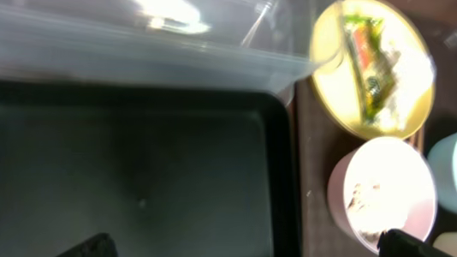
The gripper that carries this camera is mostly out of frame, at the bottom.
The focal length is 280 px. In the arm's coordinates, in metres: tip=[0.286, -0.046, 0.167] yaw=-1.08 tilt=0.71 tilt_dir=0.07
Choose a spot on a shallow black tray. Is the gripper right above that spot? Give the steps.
Shallow black tray: at (154, 165)
Going straight down, the gripper lands at: (180, 216)
Gap right in the picture ≈ -0.026 m
Gap up in the picture ≈ 0.046 m
Picture right, in the arm's axes = (cos(yaw), sin(yaw)) = (cos(-1.08), sin(-1.08)) = (0.471, -0.882)
Picture up, in the arm's axes = (-sin(yaw), cos(yaw)) = (0.882, 0.471)
Move = gap right × picture right + gap up × picture up = -0.026 × (0.471, -0.882) + 0.046 × (0.882, 0.471) = (0.028, 0.045) m
Target = tip + move = (0.286, -0.046) + (0.028, 0.045) = (0.314, -0.001) m
Length of the move = √(0.028² + 0.045²) = 0.053 m
Lined up (within 0.02 m)? 0.053 ≥ 0.02, so no
